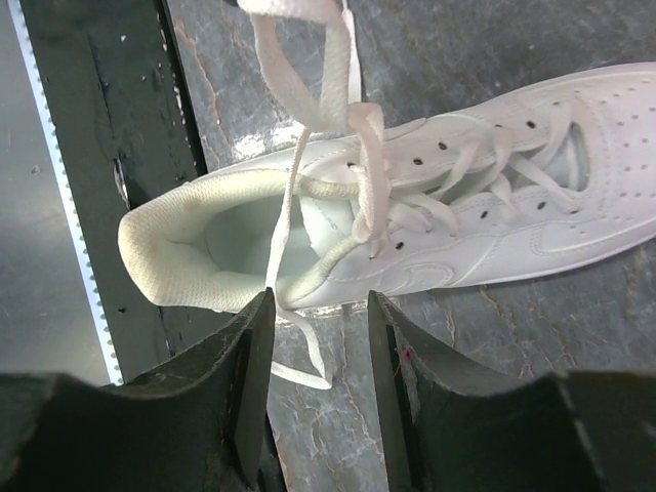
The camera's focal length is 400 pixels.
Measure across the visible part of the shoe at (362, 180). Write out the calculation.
True size ≈ 23.8 cm
Edge pixels: (137, 285), (610, 66)
Size in pixels = √((610 - 137)² + (285 - 66)²) = 521 px
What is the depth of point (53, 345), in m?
0.340
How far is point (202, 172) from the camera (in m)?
0.292
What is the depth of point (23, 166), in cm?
33.0
